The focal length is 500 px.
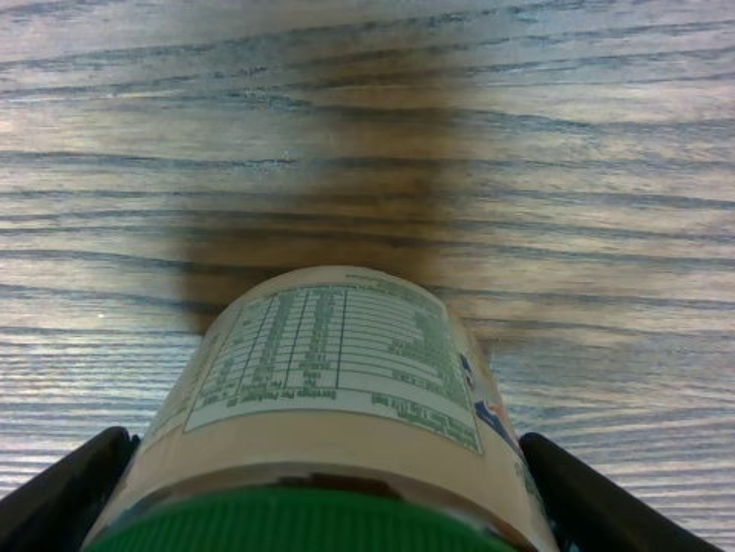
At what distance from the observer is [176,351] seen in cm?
11.5

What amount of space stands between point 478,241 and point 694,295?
4.8cm

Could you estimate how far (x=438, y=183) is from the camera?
10.0cm

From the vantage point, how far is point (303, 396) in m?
0.069

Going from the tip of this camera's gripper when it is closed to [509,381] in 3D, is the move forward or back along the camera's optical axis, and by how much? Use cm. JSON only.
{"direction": "forward", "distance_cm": 2.4}

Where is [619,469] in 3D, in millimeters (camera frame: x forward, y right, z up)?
(129, 64, -49)

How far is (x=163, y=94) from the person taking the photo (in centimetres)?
9.2

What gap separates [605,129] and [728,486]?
0.328 feet

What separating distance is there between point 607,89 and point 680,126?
0.016m

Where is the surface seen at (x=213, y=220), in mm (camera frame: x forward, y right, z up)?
(102, -32, 12)

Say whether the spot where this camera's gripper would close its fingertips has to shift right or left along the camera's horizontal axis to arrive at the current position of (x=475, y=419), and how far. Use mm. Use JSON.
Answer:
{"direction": "right", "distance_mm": 22}

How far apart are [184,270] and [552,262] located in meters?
0.079

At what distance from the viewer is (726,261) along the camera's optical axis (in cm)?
10.7

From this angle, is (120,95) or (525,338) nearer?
(120,95)

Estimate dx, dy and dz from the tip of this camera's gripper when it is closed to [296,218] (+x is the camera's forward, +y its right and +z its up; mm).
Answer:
(8, -9, 46)

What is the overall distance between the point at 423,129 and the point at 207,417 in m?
0.064

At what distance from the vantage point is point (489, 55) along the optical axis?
0.296 feet

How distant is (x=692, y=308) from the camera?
0.364ft

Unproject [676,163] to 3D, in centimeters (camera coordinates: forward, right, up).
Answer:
(9.8, 5.9, 2.2)

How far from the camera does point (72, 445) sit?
0.127 m

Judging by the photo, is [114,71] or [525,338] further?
[525,338]

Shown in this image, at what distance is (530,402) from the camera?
0.121m

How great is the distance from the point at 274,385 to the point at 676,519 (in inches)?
4.90

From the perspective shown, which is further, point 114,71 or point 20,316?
point 20,316

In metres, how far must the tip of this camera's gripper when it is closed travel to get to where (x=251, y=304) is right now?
0.034
